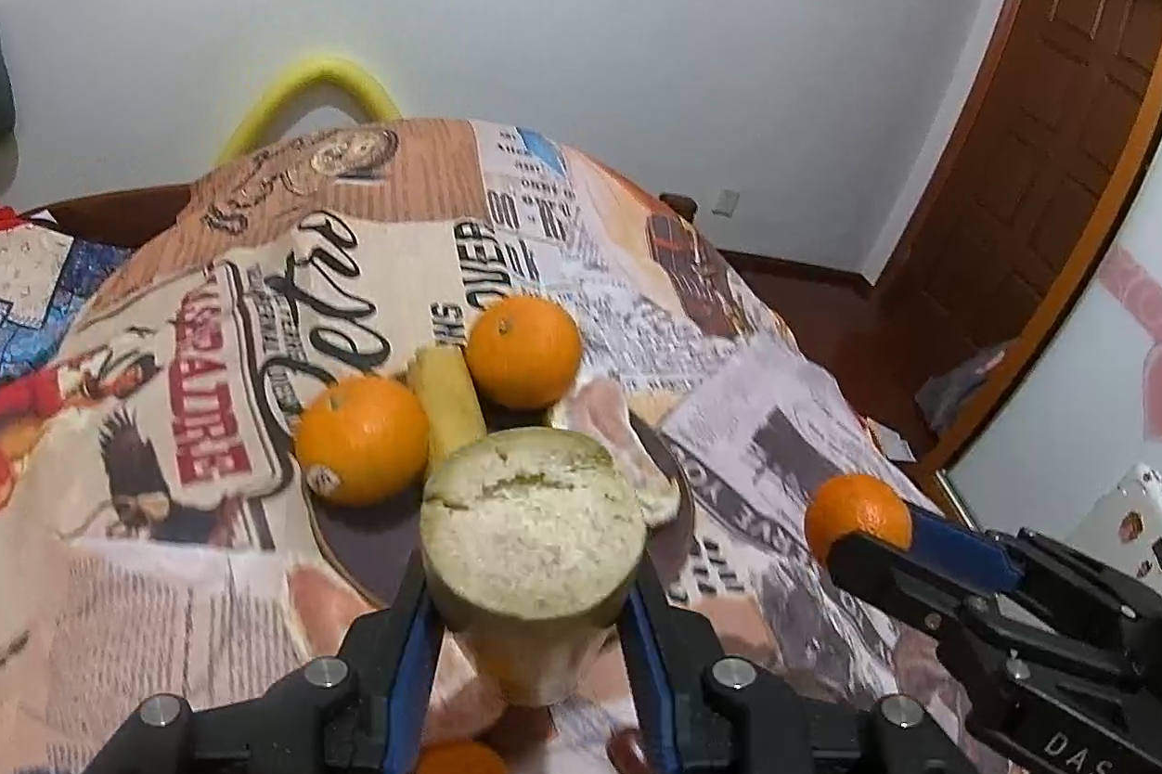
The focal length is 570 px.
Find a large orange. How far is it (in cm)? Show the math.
Pixel: (364, 435)
Endpoints: (302, 468), (423, 411)
Size in pixels = √((423 - 302)² + (468 - 411)²) = 134 px
Real size ≈ 6.0 cm
Distance = focal length · real size / size in pixels = 570 · 6.0 / 134 = 25.5 cm
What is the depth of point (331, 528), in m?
0.24
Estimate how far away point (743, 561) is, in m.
0.29
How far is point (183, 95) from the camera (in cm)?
102.4
